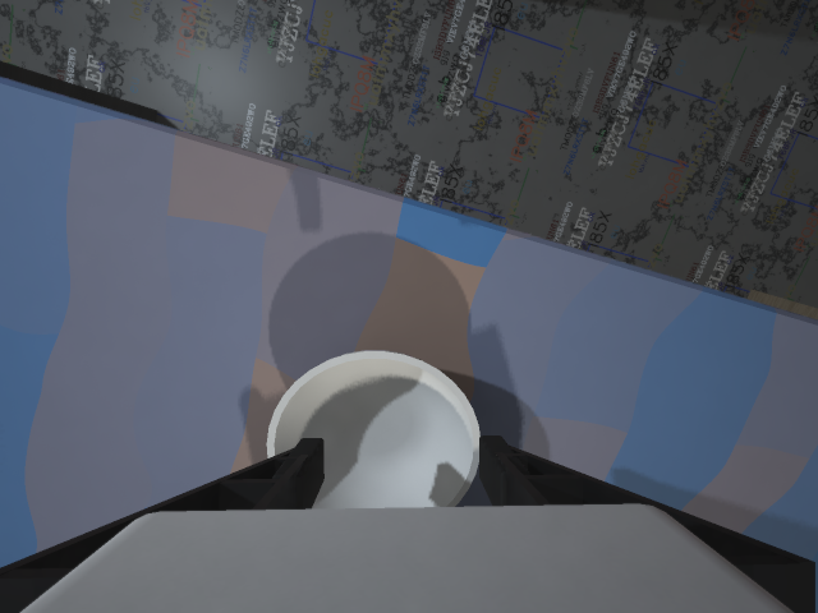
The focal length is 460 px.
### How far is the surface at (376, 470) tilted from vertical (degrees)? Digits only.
63

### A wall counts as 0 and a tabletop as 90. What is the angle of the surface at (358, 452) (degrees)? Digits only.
89

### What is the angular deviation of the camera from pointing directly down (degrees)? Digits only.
15

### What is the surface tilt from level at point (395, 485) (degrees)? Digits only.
46

